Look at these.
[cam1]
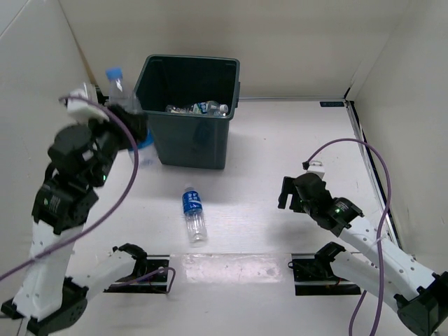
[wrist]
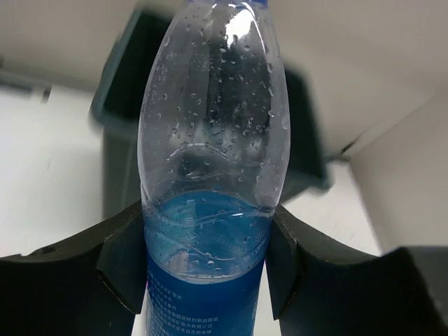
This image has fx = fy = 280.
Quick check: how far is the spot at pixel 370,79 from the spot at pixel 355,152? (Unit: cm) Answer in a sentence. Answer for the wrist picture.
The distance from the spot at pixel 370,79 to the spot at pixel 355,152 is 37.0 centimetres.
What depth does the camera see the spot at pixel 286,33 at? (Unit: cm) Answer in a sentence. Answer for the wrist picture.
From the lens, the spot at pixel 286,33 is about 64.8 centimetres away.
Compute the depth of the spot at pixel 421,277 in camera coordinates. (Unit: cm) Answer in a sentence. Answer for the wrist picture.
Measured from the camera, the spot at pixel 421,277 is 3.5 centimetres away.
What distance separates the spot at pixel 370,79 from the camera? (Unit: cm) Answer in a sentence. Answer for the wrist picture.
Along the camera's viewing axis, the spot at pixel 370,79 is 78.4 centimetres out.
